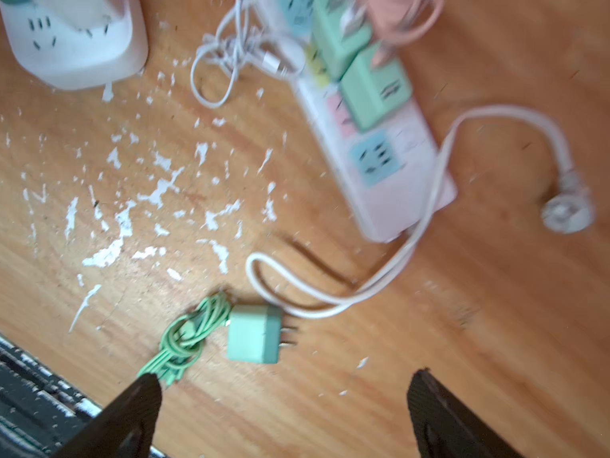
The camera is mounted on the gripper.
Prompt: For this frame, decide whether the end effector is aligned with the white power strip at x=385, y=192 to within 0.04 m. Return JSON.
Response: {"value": false}

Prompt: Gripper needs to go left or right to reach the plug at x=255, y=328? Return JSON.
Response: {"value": "left"}

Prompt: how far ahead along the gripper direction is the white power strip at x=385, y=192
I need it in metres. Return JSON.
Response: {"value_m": 0.152}

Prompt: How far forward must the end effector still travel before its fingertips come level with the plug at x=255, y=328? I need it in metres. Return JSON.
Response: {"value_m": 0.109}

